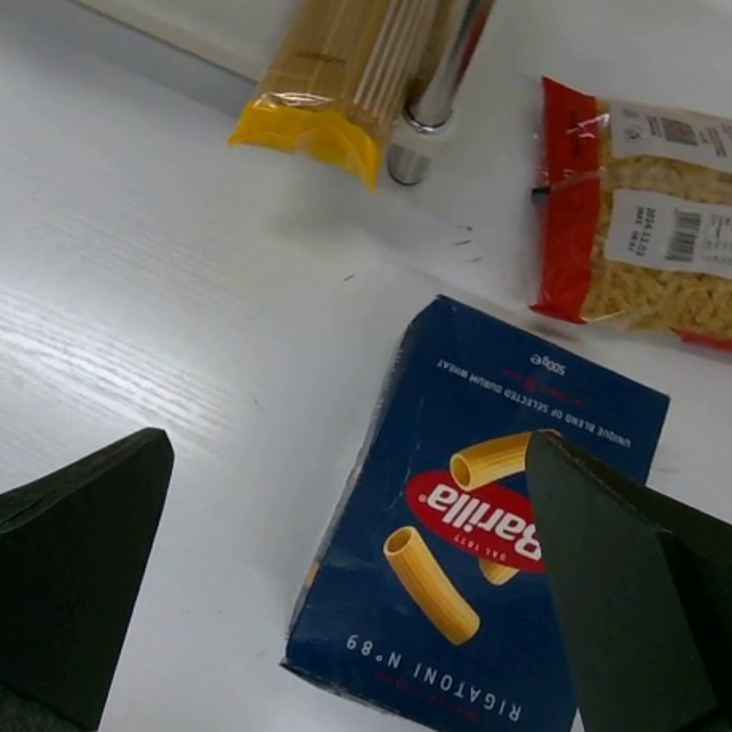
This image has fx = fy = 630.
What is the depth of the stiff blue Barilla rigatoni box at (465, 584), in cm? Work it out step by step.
Actual size ≈ 19.6 cm
Endpoints: (413, 720), (557, 348)
Apparent size = √((557 - 413)² + (720 - 348)²) = 399 px
Distance from the camera = focal length · actual size / apparent size = 630 · 19.6 / 399 = 30.9 cm
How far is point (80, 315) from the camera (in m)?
0.373
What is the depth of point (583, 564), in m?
0.108
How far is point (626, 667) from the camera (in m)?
0.091
